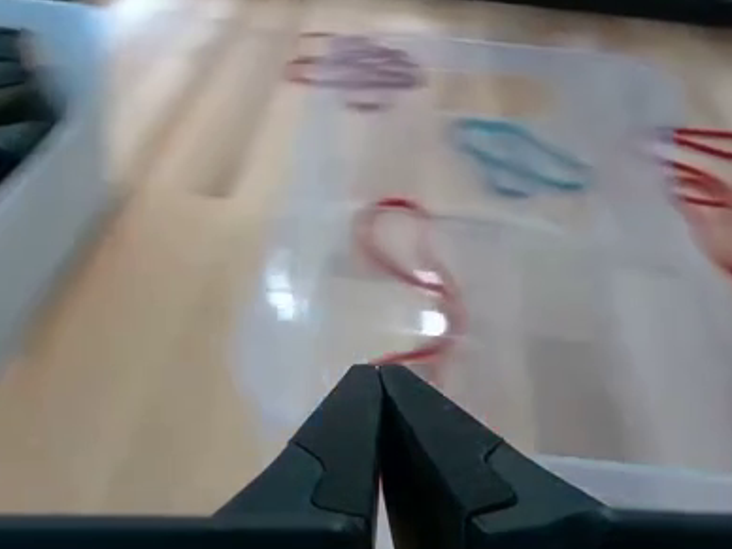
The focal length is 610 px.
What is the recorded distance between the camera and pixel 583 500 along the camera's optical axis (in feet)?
0.20

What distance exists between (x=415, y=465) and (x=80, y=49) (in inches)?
9.70

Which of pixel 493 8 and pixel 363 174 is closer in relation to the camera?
pixel 363 174

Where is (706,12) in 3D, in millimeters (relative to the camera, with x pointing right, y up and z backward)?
(283, 219, -531)

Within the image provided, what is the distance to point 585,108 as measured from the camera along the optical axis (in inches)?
15.81

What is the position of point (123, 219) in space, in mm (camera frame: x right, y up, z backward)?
(-112, 25, -275)

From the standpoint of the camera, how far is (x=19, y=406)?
0.20 metres

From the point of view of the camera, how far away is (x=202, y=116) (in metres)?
0.35

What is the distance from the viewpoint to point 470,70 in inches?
16.91

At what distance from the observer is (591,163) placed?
35.1 cm

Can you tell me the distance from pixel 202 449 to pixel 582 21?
1.569 ft

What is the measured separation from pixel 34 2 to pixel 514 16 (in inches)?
15.19

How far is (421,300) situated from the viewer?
0.25 meters

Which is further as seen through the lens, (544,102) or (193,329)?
(544,102)

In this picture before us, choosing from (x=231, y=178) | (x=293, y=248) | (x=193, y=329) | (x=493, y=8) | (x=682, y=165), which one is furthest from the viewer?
(x=493, y=8)

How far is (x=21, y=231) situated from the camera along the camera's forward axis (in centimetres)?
20.5

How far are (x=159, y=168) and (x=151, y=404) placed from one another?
5.79 inches
